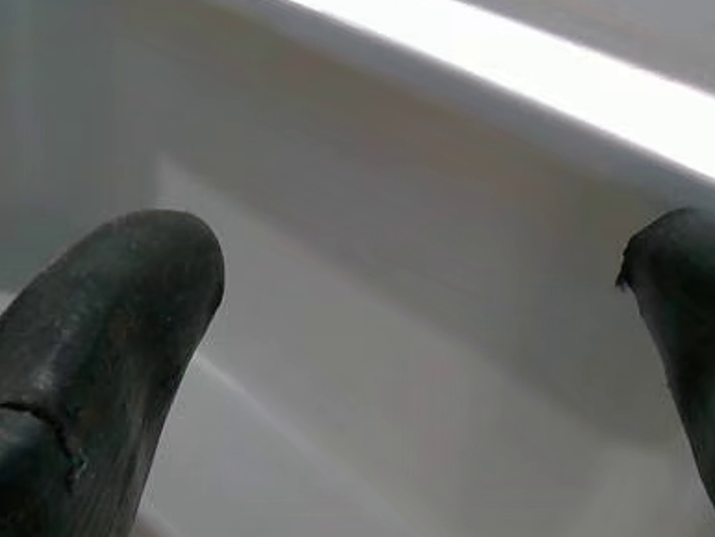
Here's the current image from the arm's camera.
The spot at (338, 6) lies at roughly 0.145 meters from the camera.
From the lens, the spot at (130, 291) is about 0.079 meters away.
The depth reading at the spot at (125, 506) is 0.079 meters.
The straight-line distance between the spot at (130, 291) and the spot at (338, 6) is 0.088 meters.
